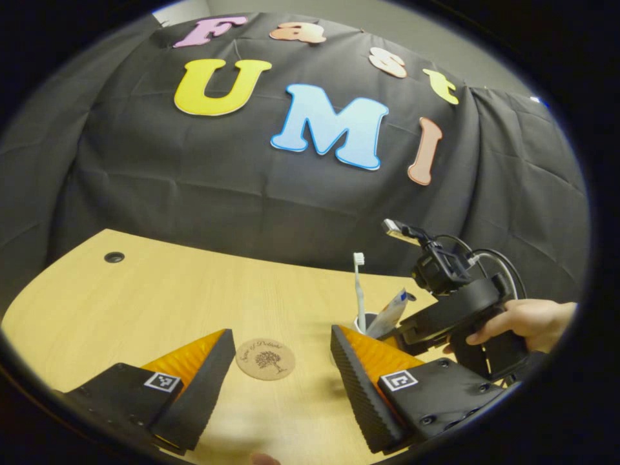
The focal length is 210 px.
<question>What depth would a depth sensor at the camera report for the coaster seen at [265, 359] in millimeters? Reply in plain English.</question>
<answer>285 mm from the camera.</answer>
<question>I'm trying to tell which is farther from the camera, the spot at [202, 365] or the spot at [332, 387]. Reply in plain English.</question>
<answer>Probably the spot at [332, 387].</answer>
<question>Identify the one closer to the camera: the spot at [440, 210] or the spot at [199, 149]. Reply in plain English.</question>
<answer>The spot at [199, 149], I think.</answer>
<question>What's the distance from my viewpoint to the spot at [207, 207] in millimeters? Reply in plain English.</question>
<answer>688 mm, roughly.</answer>
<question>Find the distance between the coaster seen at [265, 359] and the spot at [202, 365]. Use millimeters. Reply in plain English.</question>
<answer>About 264 mm apart.</answer>
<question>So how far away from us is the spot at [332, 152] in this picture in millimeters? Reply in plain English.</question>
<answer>It's 710 mm away.</answer>
